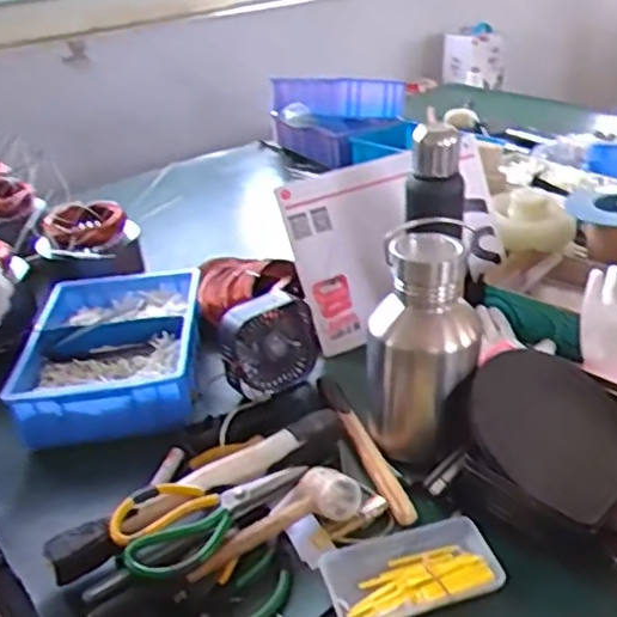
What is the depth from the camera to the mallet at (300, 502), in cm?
67.4
